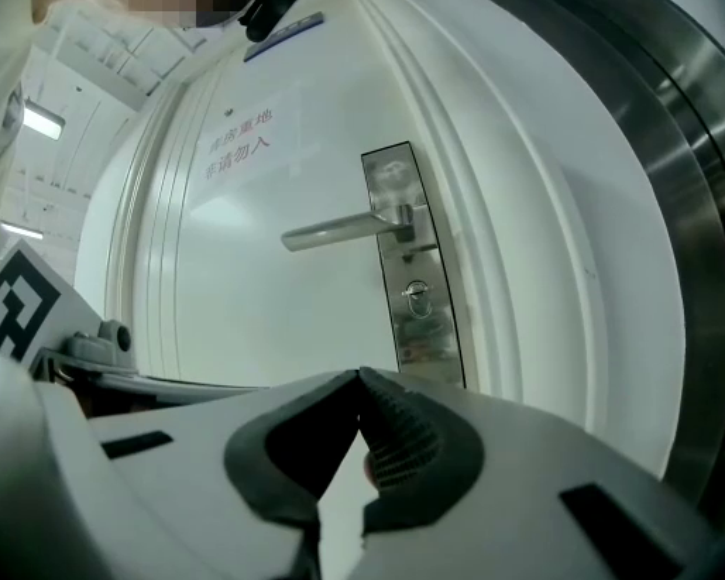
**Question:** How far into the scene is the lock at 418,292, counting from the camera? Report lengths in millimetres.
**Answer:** 214

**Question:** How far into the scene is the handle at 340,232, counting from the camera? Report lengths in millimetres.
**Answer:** 185

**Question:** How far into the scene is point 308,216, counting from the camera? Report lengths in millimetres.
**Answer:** 272

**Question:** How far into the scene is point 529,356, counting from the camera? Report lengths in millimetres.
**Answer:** 153

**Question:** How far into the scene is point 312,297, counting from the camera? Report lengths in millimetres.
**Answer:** 262

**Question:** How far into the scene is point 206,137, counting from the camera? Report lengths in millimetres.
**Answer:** 377

